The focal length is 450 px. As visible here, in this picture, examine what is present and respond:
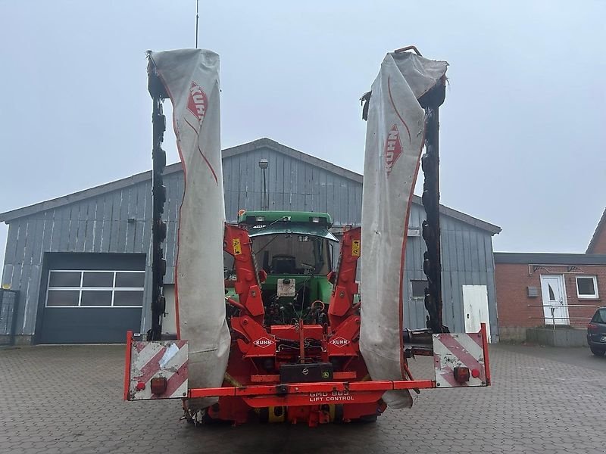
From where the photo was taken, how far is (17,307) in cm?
1614

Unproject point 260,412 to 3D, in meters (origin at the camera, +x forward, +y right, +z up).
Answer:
(4.73, -0.45, -1.94)

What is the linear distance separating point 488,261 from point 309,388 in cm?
1656

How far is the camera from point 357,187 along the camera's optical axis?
1820cm

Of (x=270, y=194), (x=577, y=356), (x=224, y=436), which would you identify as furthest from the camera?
(x=270, y=194)

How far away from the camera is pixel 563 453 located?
199 inches

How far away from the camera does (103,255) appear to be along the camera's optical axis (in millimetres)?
16953

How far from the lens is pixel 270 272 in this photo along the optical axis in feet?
20.2

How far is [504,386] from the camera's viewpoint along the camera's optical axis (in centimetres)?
931

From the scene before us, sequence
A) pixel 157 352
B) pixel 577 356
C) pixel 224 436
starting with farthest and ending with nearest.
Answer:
pixel 577 356, pixel 224 436, pixel 157 352

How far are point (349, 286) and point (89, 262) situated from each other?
1476 cm

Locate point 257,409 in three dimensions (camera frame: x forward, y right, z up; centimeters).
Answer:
(469, -47, -190)

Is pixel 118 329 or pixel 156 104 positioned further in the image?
pixel 118 329

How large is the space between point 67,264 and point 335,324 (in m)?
15.1

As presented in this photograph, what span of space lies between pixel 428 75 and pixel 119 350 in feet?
48.3

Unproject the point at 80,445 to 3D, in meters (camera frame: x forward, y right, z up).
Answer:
(5.37, -2.64, -2.59)

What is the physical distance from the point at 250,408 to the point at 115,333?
1378 centimetres

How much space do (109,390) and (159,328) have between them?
234 inches

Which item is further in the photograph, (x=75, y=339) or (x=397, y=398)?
(x=75, y=339)

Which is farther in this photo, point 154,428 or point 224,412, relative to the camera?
point 154,428

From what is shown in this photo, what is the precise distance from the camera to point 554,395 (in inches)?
330

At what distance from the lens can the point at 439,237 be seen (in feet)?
14.4

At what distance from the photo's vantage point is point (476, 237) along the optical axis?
61.2ft
